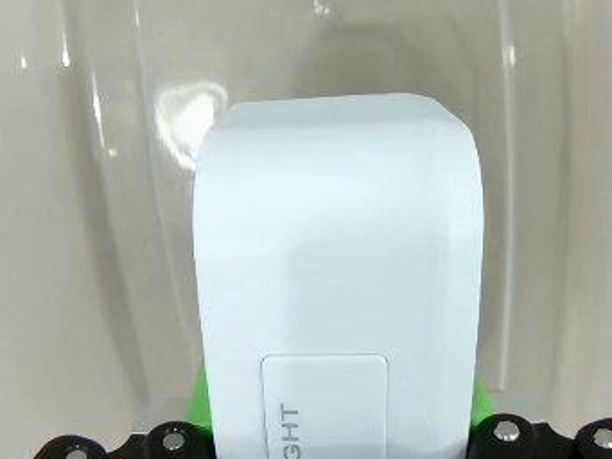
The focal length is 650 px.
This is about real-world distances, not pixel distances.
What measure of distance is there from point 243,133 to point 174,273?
5.27 inches

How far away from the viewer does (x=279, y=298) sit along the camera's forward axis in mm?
98

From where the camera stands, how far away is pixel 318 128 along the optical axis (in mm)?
99

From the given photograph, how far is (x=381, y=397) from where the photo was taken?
0.102 m

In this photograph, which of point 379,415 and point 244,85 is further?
point 244,85

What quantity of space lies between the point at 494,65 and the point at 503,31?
11 mm

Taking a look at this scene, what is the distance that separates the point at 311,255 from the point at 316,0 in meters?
0.121

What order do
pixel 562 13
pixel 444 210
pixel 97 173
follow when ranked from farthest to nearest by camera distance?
pixel 97 173 → pixel 562 13 → pixel 444 210

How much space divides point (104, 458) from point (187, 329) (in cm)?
12.8

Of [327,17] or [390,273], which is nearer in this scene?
[390,273]

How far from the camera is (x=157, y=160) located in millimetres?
211

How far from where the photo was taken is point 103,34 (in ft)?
0.649

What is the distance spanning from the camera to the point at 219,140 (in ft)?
0.323

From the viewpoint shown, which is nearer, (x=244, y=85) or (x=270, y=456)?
(x=270, y=456)

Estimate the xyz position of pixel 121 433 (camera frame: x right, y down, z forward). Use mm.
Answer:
(-75, 83, 251)

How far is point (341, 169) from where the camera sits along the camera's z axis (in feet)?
0.308

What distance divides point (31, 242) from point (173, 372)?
0.071m

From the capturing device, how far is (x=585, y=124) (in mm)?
197

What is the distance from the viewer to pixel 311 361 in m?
0.101

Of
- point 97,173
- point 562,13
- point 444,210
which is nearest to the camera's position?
point 444,210

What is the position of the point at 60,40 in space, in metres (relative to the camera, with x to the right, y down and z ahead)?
(-0.082, -0.061, 0.199)

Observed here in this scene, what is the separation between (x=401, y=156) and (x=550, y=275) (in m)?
0.144

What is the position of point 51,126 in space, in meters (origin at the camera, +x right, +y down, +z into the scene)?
(-0.087, -0.034, 0.209)
